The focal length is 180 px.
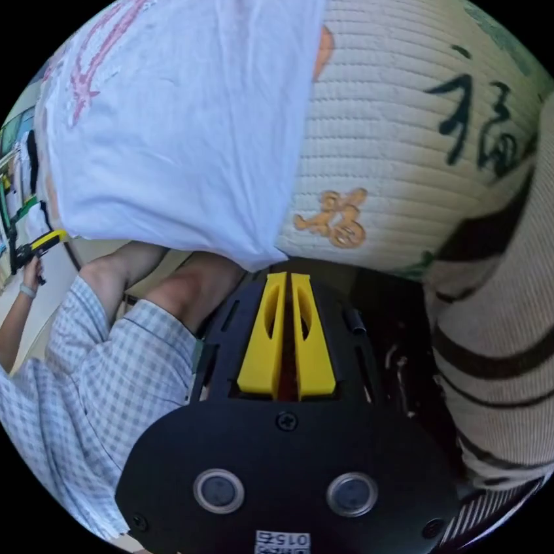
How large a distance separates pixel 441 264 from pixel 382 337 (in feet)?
0.41

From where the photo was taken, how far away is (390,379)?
0.16m

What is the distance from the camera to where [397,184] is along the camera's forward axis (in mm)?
90

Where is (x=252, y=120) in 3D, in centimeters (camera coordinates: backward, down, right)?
(-8.9, -9.5, -1.7)

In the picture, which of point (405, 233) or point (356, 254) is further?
point (356, 254)

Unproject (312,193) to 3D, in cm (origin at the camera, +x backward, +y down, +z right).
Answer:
(-11.2, -5.5, 2.3)

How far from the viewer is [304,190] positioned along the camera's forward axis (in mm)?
113

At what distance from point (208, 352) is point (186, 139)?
139 millimetres

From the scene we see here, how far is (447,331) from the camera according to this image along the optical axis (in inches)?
3.32

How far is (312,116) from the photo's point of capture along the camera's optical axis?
81 mm

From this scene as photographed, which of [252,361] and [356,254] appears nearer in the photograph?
[252,361]

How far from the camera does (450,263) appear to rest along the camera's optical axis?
96 mm

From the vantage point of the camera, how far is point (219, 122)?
0.09 meters

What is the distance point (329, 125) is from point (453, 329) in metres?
0.14

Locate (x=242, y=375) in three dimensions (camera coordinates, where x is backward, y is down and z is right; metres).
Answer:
(-0.062, 0.036, -0.013)

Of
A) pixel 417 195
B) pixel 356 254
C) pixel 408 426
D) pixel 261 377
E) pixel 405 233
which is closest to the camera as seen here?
pixel 408 426

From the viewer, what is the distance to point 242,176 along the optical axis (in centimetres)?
11.6

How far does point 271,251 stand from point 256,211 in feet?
0.13

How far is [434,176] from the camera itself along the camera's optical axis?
0.08 m

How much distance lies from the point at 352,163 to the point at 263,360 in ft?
0.38

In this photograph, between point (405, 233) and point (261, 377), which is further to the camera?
point (405, 233)

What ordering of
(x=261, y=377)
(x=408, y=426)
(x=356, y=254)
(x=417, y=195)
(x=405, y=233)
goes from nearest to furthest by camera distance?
(x=408, y=426) < (x=261, y=377) < (x=417, y=195) < (x=405, y=233) < (x=356, y=254)

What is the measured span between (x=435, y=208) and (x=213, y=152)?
0.513 feet
